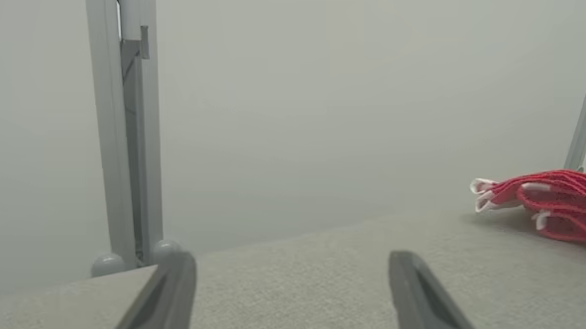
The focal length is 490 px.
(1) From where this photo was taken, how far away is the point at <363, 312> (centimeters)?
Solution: 26.1 centimeters.
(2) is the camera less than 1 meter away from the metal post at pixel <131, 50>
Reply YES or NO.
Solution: YES.
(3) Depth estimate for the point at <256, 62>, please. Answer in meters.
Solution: 0.630 meters.
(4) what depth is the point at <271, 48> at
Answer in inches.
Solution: 25.1 inches.
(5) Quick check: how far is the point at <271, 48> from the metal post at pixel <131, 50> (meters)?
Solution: 0.176 meters.
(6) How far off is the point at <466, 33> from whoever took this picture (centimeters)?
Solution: 81.5 centimeters.
